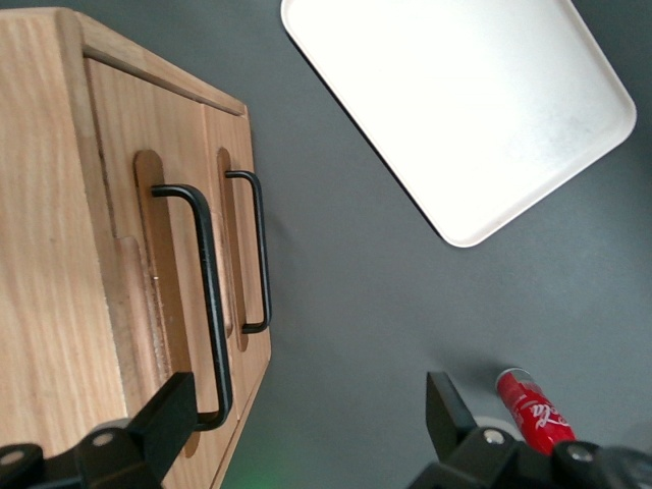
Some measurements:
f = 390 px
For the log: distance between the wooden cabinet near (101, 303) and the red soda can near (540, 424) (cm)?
47.0
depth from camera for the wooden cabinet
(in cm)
19.1
